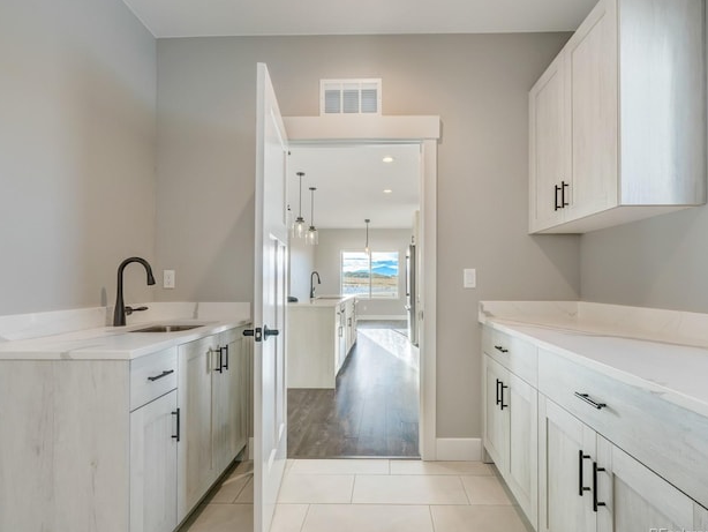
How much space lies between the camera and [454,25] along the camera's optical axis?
96.7 inches

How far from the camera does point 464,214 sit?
253 centimetres

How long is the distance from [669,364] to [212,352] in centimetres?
190

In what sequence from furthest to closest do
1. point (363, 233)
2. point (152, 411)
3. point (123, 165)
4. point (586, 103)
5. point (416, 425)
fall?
point (363, 233) → point (416, 425) → point (123, 165) → point (586, 103) → point (152, 411)

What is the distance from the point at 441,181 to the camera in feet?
8.31

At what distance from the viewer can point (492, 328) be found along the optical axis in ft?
7.39

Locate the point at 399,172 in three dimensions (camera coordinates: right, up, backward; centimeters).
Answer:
(62, 128, -536)

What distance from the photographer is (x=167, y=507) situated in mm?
1585

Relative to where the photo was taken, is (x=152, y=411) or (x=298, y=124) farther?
(x=298, y=124)

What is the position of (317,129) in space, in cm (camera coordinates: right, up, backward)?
(-23, 87, -251)

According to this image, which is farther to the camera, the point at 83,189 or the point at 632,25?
the point at 83,189

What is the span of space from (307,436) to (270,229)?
69.6 inches

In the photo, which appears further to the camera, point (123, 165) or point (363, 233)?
point (363, 233)

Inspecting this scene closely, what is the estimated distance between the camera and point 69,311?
71.9 inches

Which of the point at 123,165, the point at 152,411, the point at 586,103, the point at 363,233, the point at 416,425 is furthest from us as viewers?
the point at 363,233

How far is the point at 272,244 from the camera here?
193 centimetres

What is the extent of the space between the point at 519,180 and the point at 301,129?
56.6 inches

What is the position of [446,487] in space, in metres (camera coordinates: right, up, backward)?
(0.51, -1.22, -2.17)

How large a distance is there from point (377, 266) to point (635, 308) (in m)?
9.73

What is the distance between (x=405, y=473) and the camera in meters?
2.33

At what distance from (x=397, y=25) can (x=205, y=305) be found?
7.05 feet

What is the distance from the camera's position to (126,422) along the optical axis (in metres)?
1.35

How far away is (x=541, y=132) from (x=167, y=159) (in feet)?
7.72
